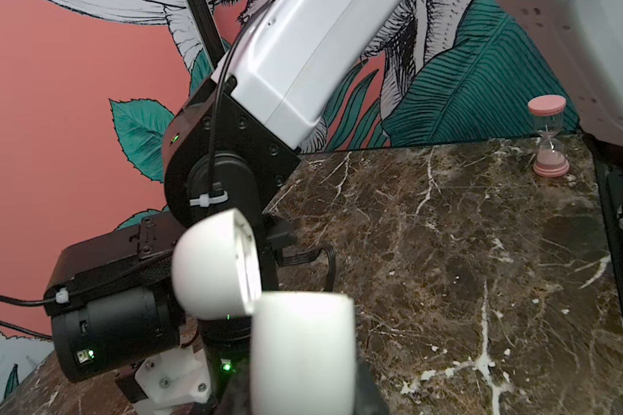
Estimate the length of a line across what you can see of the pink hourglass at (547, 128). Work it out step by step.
Physical size ≈ 11.0 cm
Edges: (546, 95), (550, 176)
Apparent size = √((550 − 546)² + (176 − 95)²) = 81 px
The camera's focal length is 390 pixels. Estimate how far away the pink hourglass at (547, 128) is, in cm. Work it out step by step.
Distance from the camera = focal length × physical size ÷ apparent size = 390 × 11.0 ÷ 81 = 53.0 cm
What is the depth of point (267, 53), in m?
0.200
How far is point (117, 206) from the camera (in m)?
0.753
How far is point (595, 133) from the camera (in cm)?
37.6
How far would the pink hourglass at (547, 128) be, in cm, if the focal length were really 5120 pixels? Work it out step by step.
Distance from the camera = focal length × physical size ÷ apparent size = 5120 × 11.0 ÷ 81 = 695.3 cm
